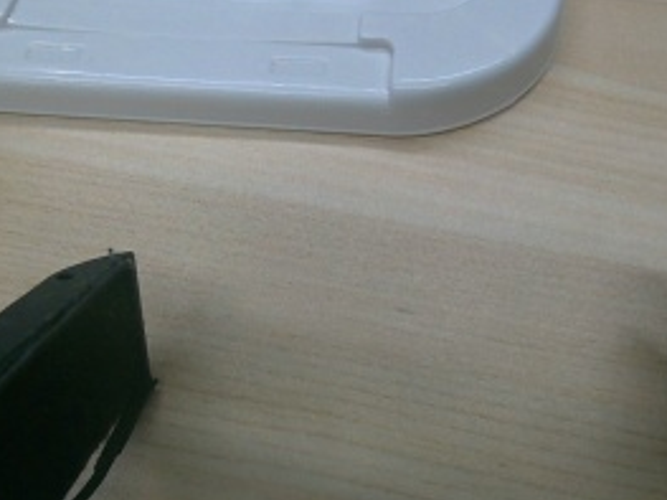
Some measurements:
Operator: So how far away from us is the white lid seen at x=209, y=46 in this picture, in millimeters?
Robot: Around 119 millimeters.
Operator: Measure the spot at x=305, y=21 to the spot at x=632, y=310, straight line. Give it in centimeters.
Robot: Around 9 centimeters.
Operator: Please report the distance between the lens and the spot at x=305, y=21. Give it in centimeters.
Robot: I'd estimate 13 centimeters.
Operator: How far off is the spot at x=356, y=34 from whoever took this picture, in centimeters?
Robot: 12 centimeters or so.
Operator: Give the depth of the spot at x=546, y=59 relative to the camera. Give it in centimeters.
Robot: Estimated at 12 centimeters.
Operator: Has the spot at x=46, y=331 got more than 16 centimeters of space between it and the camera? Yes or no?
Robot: no
